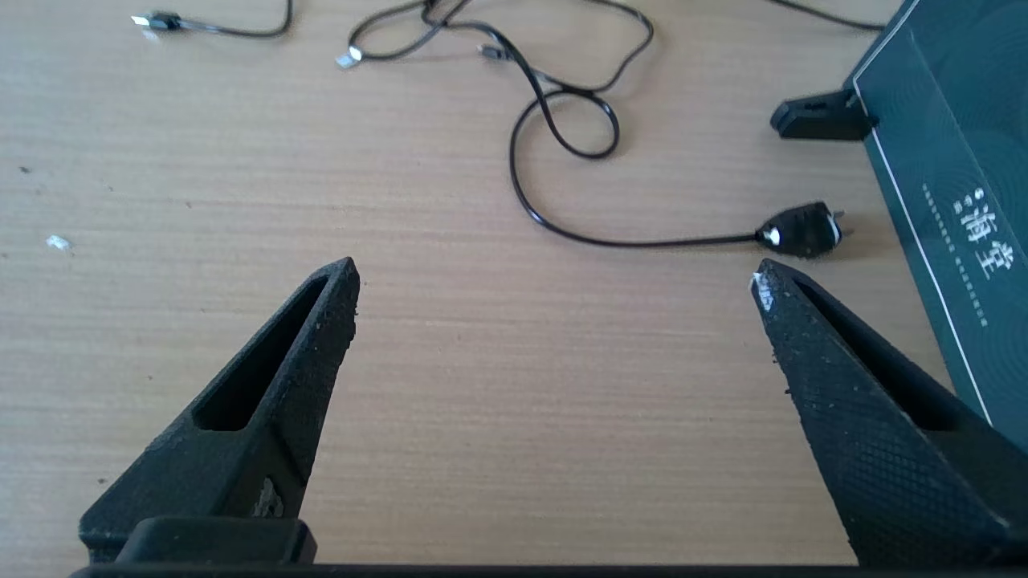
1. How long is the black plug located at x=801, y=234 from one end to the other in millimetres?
46 mm
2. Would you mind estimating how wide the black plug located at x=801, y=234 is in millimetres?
30 mm
